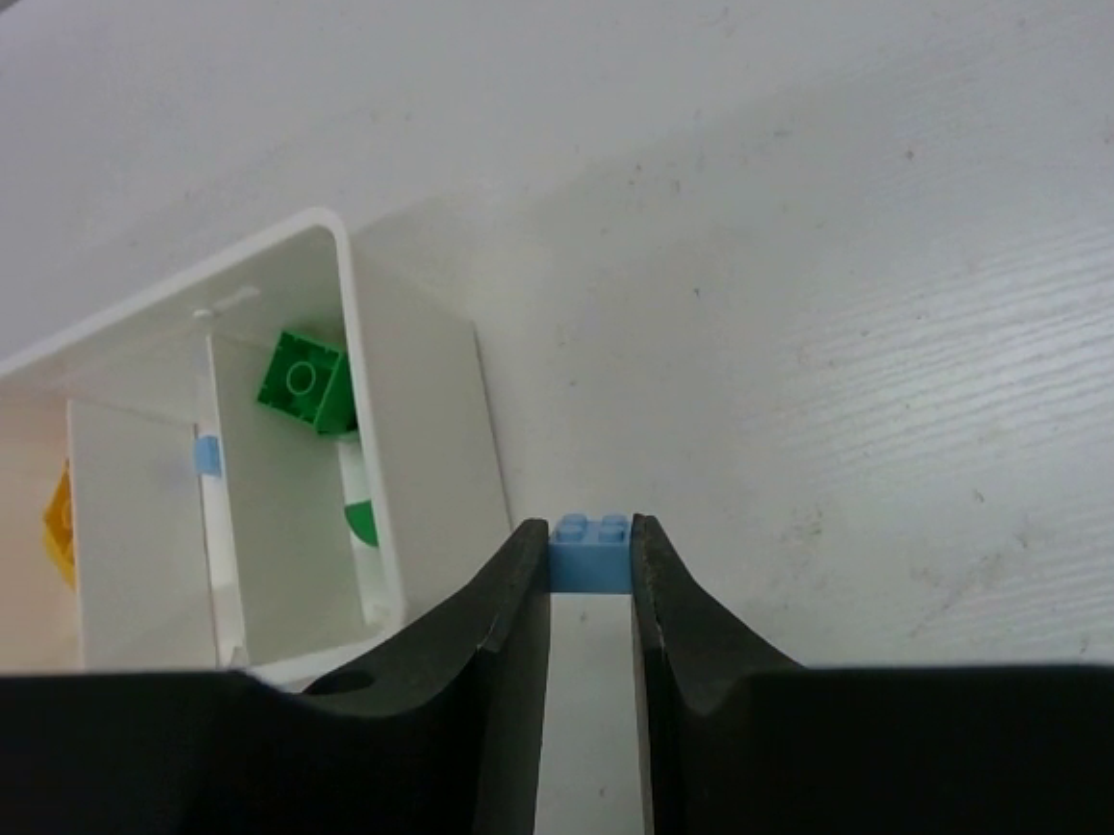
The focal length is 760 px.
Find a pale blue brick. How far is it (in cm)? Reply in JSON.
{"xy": [589, 547], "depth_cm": 14.1}
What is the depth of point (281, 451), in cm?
30.3
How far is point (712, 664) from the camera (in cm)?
7.8
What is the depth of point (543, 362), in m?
0.308
